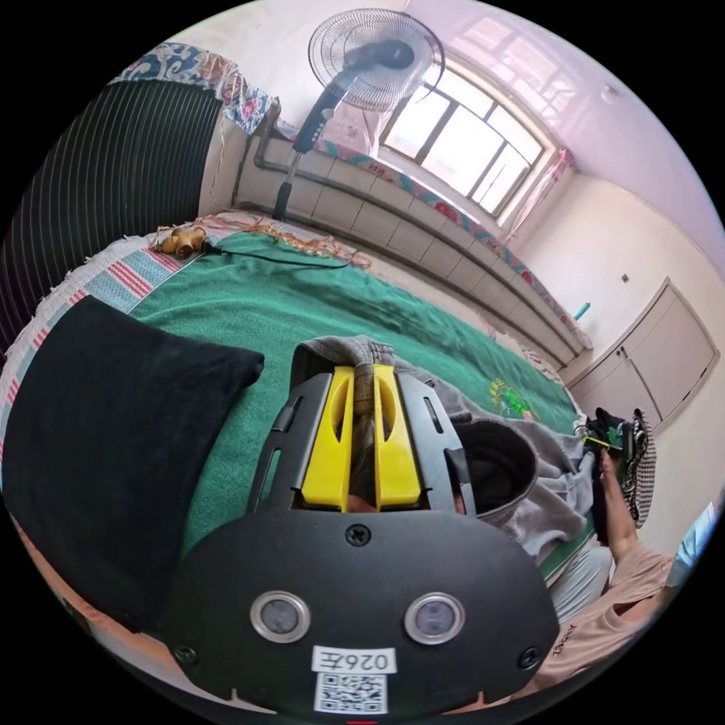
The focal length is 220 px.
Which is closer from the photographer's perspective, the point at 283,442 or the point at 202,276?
the point at 283,442

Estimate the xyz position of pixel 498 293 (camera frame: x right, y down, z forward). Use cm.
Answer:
(114.4, -58.9, 157.3)

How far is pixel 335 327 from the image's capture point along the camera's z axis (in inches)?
18.94

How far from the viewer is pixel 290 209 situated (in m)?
1.13

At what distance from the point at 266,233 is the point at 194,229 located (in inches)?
8.91

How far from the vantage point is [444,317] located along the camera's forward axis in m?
0.73

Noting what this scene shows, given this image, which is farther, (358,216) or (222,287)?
(358,216)

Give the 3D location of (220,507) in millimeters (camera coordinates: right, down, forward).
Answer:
(-167, 168, 189)

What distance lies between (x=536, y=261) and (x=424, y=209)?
3268mm

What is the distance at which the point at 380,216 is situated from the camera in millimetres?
1197

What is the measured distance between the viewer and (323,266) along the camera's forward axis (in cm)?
59.7

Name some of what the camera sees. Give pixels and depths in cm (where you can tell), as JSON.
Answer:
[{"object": "gray jeans", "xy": [532, 486]}, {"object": "folded black garment", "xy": [108, 440]}, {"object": "green blanket", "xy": [300, 301], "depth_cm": 49.8}]

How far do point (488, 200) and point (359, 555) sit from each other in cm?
450.5

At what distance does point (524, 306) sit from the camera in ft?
5.40

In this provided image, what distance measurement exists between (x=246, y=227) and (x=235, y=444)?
69.4cm

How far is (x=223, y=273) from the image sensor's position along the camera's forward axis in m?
0.43

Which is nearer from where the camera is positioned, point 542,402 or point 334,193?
point 542,402

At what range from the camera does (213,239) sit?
18.65 inches
